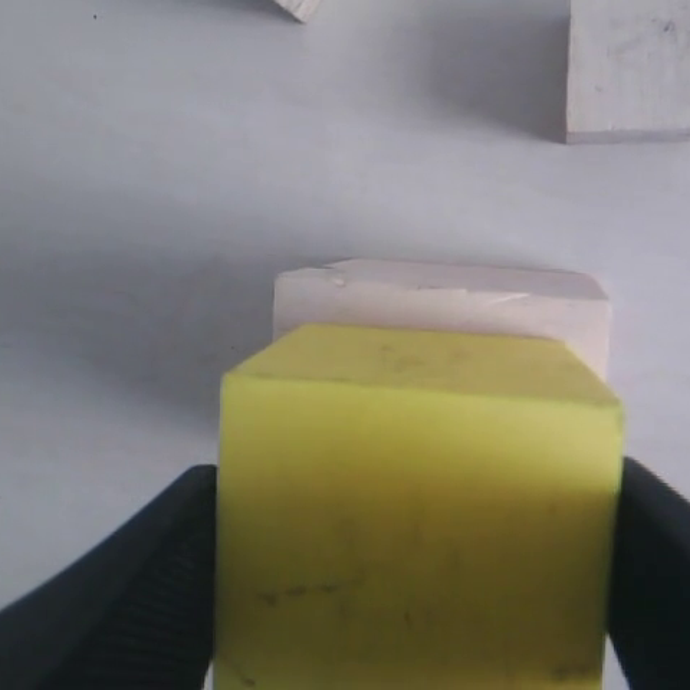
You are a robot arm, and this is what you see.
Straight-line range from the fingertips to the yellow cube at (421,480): 2 cm.
